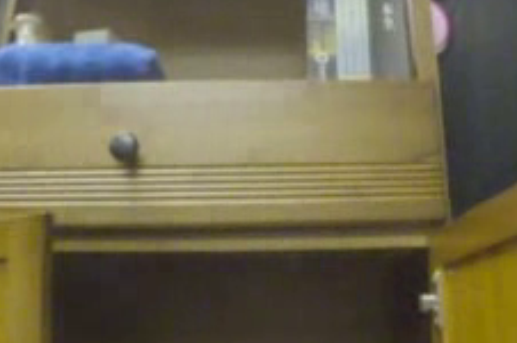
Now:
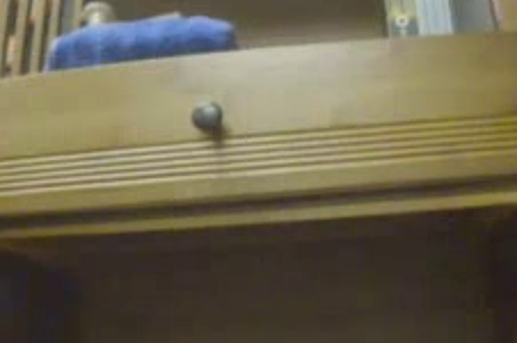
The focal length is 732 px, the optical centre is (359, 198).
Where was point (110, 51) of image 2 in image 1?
[36, 71]
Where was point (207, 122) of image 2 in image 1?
[123, 151]
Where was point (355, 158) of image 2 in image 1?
[262, 195]
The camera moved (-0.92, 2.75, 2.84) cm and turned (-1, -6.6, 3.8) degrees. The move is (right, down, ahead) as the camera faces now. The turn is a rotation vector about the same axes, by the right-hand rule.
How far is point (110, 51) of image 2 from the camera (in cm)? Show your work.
Match in image 1: (36, 71)
Lens distortion: too large to triangulate
Estimated depth ≈ 67.5 cm
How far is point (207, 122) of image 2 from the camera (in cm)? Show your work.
Match in image 1: (123, 151)
Lens distortion: too large to triangulate
Estimated depth ≈ 62.0 cm
